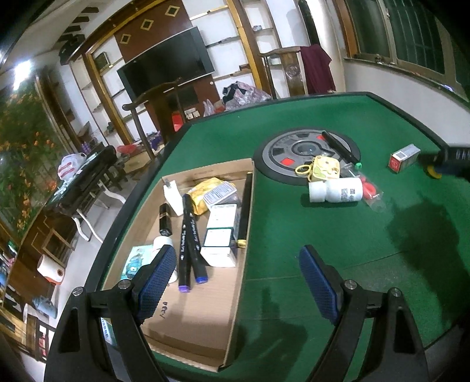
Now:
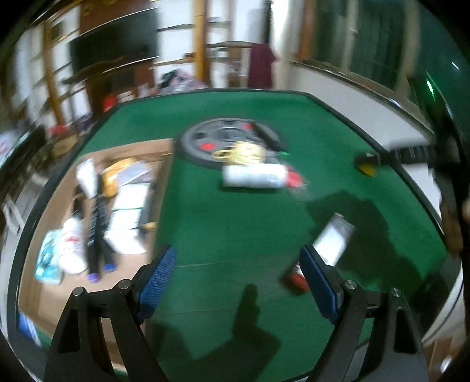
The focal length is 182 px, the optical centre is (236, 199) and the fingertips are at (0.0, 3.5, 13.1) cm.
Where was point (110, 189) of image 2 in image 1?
[198, 208]
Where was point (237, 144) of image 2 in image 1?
[314, 158]
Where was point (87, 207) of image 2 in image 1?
[175, 224]
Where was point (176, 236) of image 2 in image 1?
[266, 251]
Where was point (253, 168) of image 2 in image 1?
[334, 183]
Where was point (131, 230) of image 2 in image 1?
[226, 247]
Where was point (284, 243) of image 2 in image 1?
[367, 255]
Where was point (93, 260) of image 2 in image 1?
[185, 273]
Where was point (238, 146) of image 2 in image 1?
[316, 160]
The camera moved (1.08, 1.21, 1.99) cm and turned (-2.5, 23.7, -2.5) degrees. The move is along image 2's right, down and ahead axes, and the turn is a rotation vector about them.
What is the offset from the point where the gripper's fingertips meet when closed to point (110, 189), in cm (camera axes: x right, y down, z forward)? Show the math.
Same point in image 1: (198, 208)
Lens distortion: too large to triangulate
Estimated depth ~ 20.7 cm
Right of the camera ~ -17.4 cm
Down from the camera ~ -1.5 cm
Offset = (right, down, depth) - fingertips = (-17.4, -1.5, 20.7) - (0.0, 3.5, 13.1) = (-17.4, -5.0, 7.6) cm
Would the fingertips close on that exact spot? no
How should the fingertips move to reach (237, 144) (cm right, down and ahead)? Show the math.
Same point in image 1: (314, 158)
Lens distortion: too large to triangulate
Estimated depth ~ 28.7 cm
Right of the camera ~ 0.2 cm
Down from the camera ~ -9.0 cm
Offset = (right, down, depth) - fingertips = (0.2, -9.0, 28.7) - (0.0, 3.5, 13.1) = (0.2, -12.5, 15.6) cm
Would the fingertips close on that exact spot? no
